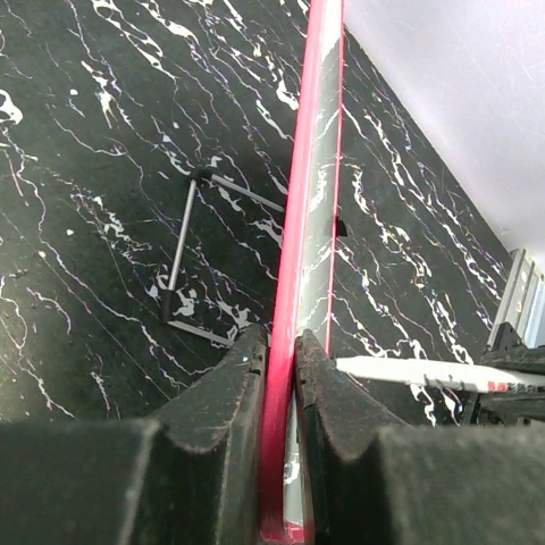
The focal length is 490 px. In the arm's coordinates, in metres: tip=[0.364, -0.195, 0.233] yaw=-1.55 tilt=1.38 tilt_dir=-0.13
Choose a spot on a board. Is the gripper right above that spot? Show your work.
Board: at (307, 266)
Spot straight below the gripper: (63, 427)
Error right in the picture: about -0.003 m
Error up in the picture: about 0.017 m
Picture right, in the arm's axes = (cos(yaw), sin(yaw)) = (cos(-1.55), sin(-1.55)) = (0.021, -1.000)
Picture up, in the arm's axes = (-sin(yaw), cos(yaw)) = (1.000, 0.021)
Move = error right * picture right + error up * picture up = -0.003 * (0.021, -1.000) + 0.017 * (1.000, 0.021) = (0.017, 0.003) m
Goal = tip + move = (0.364, -0.195) + (0.017, 0.003) = (0.381, -0.192) m
Length of the move = sqrt(0.017^2 + 0.003^2) = 0.017 m
Lined up (within 0.02 m)? 0.017 < 0.02, so yes
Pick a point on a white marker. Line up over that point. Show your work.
White marker: at (463, 377)
Spot straight below the gripper: (63, 427)
Error right in the picture: about 0.083 m
Error up in the picture: about -0.001 m
Picture right, in the arm's axes = (cos(yaw), sin(yaw)) = (cos(-1.55), sin(-1.55)) = (0.021, -1.000)
Picture up, in the arm's axes = (-sin(yaw), cos(yaw)) = (1.000, 0.021)
Move = error right * picture right + error up * picture up = 0.083 * (0.021, -1.000) + (-0.001) * (1.000, 0.021) = (0.001, -0.083) m
Goal = tip + move = (0.364, -0.195) + (0.001, -0.083) = (0.365, -0.278) m
Length of the move = sqrt(0.001^2 + (-0.083)^2) = 0.083 m
Lined up to begin with (within 0.02 m)? 0.083 >= 0.02, so no
